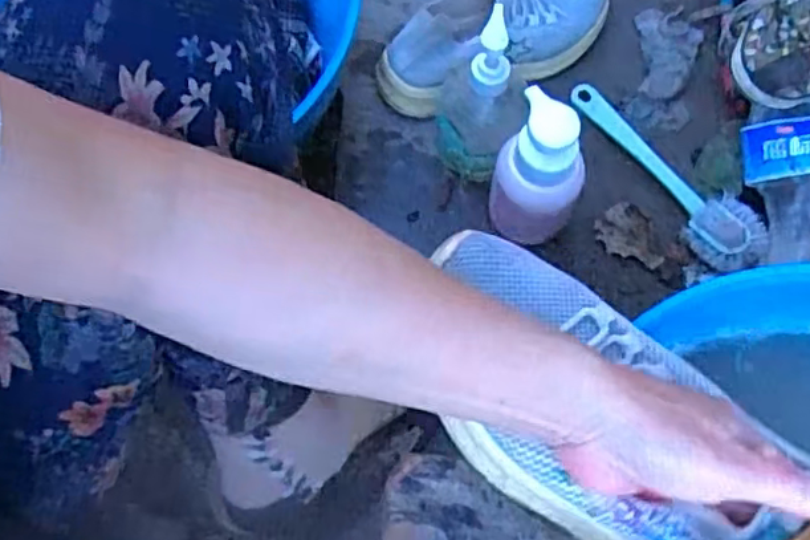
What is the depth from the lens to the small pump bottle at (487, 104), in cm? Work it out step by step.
Opposite edges: (498, 3), (469, 181)
Actual size parallel to the image plane ≈ 14.4 cm
Size in the image = √((498 − 469)² + (181 − 3)²) = 180 px
Focal length ≈ 760 px
Depth = focal length × actual size ÷ size in the image = 760 × 14.4 ÷ 180 = 60.8 cm
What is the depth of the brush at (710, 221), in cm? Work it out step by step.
Opposite edges: (577, 85), (756, 265)
Actual size parallel to the image plane ≈ 22.0 cm
Size in the image = √((756 − 577)² + (265 − 85)²) = 254 px
Depth = focal length × actual size ÷ size in the image = 760 × 22.0 ÷ 254 = 65.8 cm
